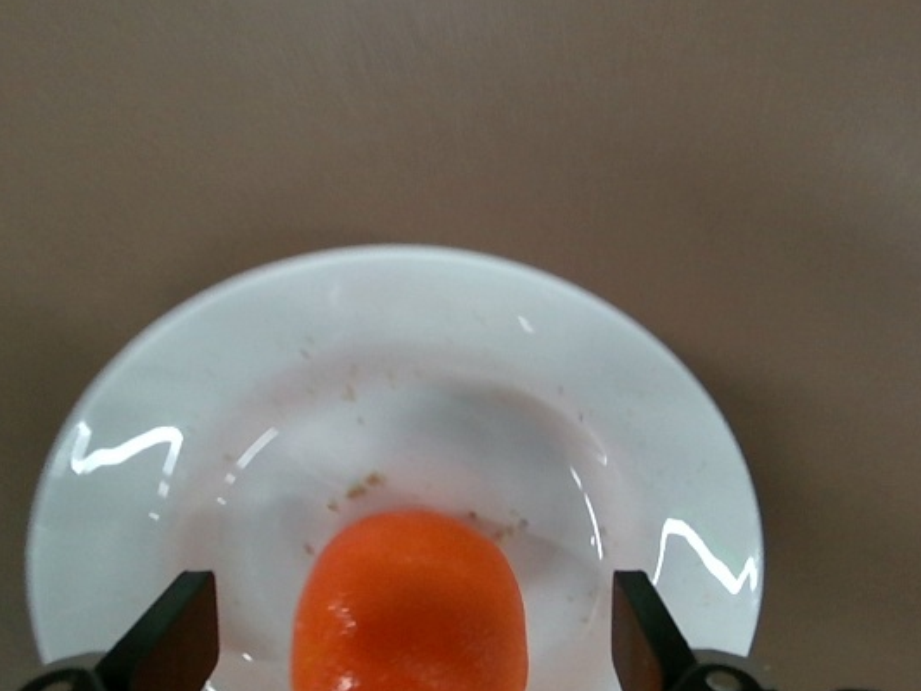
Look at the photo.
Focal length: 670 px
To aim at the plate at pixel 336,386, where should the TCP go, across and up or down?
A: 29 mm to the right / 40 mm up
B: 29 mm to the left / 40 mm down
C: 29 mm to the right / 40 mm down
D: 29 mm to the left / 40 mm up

D

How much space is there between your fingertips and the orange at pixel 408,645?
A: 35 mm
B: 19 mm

B

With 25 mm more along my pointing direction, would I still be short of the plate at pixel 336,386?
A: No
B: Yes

B

